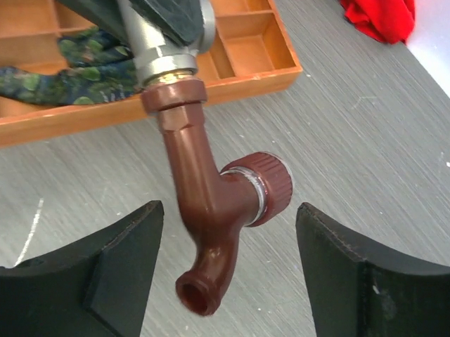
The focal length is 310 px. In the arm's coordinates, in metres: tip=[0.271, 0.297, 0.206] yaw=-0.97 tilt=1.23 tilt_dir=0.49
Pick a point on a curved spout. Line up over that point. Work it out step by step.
Curved spout: at (229, 199)
Going straight down, the gripper lands at: (227, 208)
Gap right in the picture ≈ -0.005 m
Gap up in the picture ≈ -0.002 m
Picture right, in the arm's axes = (cos(yaw), sin(yaw)) = (cos(-0.97), sin(-0.97)) = (0.565, -0.825)
Picture up, in the arm's axes = (-sin(yaw), cos(yaw)) = (0.825, 0.565)
Move = gap right * picture right + gap up * picture up = -0.005 * (0.565, -0.825) + (-0.002) * (0.825, 0.565) = (-0.004, 0.003) m
Target = tip + move = (0.271, 0.297) + (-0.004, 0.003) = (0.267, 0.300) m
Length of the move = sqrt((-0.004)^2 + 0.003^2) = 0.005 m
Lined up before moving (within 0.02 m)? 0.005 < 0.02, so yes
